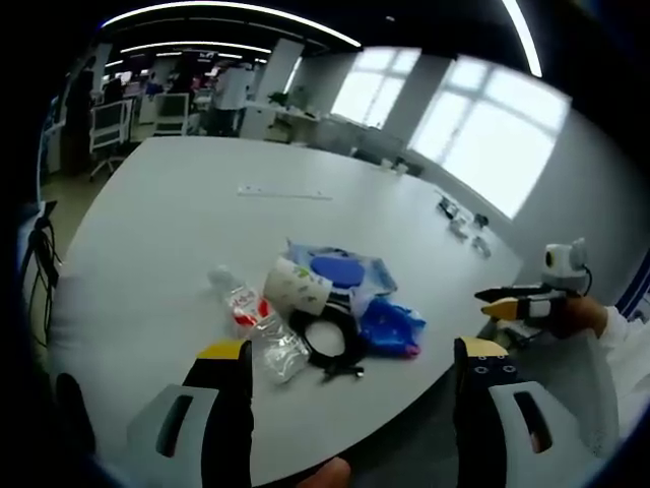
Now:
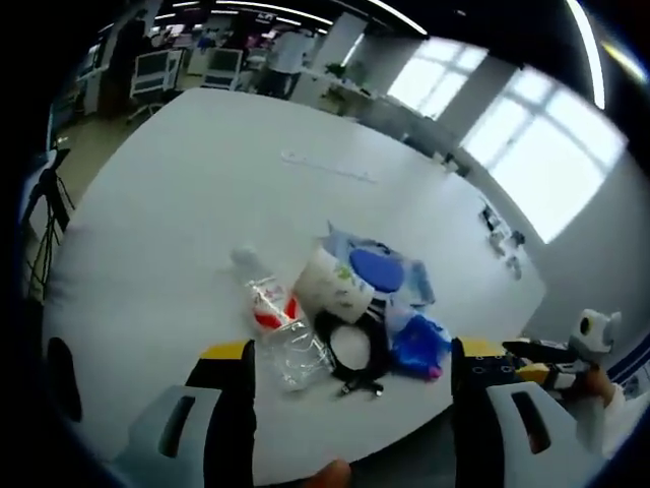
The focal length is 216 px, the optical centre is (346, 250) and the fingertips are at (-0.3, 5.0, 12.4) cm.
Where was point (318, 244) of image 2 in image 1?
[278, 255]
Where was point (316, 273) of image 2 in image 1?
[278, 277]
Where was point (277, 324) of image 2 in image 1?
[253, 322]
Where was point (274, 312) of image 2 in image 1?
[249, 313]
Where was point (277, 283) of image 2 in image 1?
[249, 289]
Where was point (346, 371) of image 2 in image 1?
[324, 358]
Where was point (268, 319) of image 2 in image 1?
[245, 319]
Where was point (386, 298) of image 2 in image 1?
[349, 292]
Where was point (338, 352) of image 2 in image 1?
[315, 343]
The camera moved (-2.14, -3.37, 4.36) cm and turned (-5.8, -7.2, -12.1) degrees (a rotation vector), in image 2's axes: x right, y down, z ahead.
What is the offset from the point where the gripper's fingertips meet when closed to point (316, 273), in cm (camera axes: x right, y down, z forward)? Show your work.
Same point in image 1: (278, 277)
Lens distortion: small
Without the rotation = (278, 277) rotated by (5.8, 7.2, 12.1) degrees = (305, 243)
Parallax in y = 243 - 273 = -30 px
Pixels from centre = 243 - 250 = -7 px
Depth = (focal length * move down - pixels from centre * move ahead) / parallax = (216 * (-3.37) - (-7) * 4.36) / (-30) = (-727.92 - (-30.52)) / (-30) = -697.4 / (-30) = 23.2 cm
Right of the camera = (x - centre x) * depth / focal length = (316 - 346) * 23.2 / 216 = -3.2 cm
Down from the camera = (y - centre y) * depth / focal length = (273 - 250) * 23.2 / 216 = 2.5 cm
Offset = (right, down, depth) - fingertips = (-3.2, 2.5, 23.2) - (-0.3, 5.0, 12.4) = (-2.9, -2.5, 10.8) cm
If I closed now, would that point be between the fingertips? no
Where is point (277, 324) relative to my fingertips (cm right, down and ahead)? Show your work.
Same point in image 1: (253, 322)
Lens distortion: significant, but it mostly cancels in the depth
Without the rotation = (253, 322) rotated by (5.8, 7.2, 12.1) degrees = (276, 279)
Parallax in y = 279 - 324 = -45 px
Pixels from centre = 279 - 250 = 29 px
Depth = (focal length * move down - pixels from centre * move ahead) / parallax = (216 * (-3.37) - 29 * 4.36) / (-45) = (-727.92 - 126.44) / (-45) = -854.36 / (-45) = 19.0 cm
Right of the camera ≈ -6.5 cm
Down from the camera ≈ 7.1 cm
Offset = (right, down, depth) - fingertips = (-6.5, 7.1, 19.0) - (-0.3, 5.0, 12.4) = (-6.2, 2.1, 6.6) cm
If I closed now, would that point be between the fingertips? no
